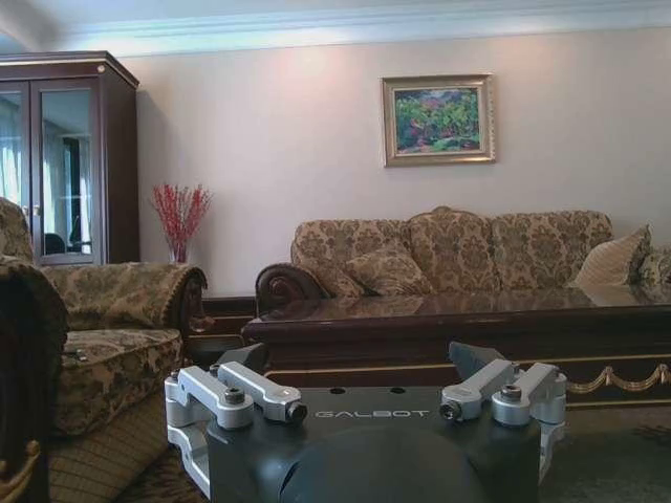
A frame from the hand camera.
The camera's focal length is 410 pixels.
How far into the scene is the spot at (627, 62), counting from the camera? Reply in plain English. The camera is separated from the spot at (627, 62) by 299.7 cm.
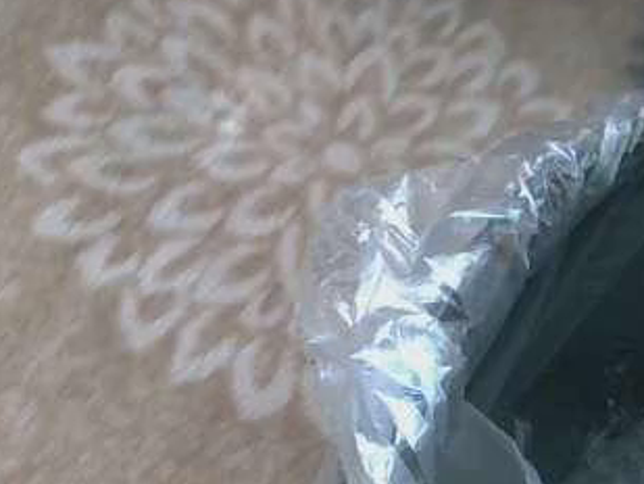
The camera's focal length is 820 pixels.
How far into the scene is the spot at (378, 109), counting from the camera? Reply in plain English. The camera is separated from the spot at (378, 109) by 67.4 cm.
